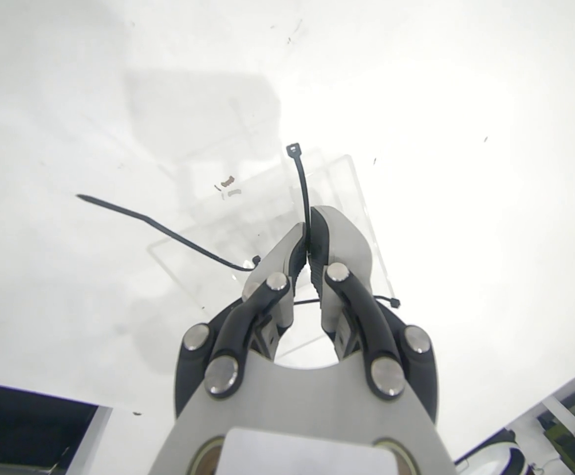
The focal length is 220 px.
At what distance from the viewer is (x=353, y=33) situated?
0.318ft

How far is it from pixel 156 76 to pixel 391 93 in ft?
0.386

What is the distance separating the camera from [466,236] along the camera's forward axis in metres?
0.159

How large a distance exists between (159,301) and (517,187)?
0.266m

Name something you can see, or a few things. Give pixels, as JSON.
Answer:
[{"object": "clear tray", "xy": [363, 208]}]

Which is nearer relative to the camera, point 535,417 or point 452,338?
point 452,338

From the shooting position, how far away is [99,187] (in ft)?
0.400

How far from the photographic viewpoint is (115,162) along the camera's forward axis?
0.383 ft

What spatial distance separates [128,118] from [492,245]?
25.8cm

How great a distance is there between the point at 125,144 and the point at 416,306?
235mm

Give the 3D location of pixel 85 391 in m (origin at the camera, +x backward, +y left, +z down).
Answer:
(-0.188, 0.147, 0.112)

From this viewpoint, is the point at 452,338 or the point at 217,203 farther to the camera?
the point at 452,338

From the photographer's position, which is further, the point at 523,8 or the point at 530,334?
the point at 530,334

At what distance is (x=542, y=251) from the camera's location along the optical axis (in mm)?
174

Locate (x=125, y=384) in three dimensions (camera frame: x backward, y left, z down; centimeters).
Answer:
(-18.9, 12.0, 10.9)

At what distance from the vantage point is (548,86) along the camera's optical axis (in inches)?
4.46

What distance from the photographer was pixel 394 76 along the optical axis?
10.6 centimetres

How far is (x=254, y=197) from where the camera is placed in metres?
0.131
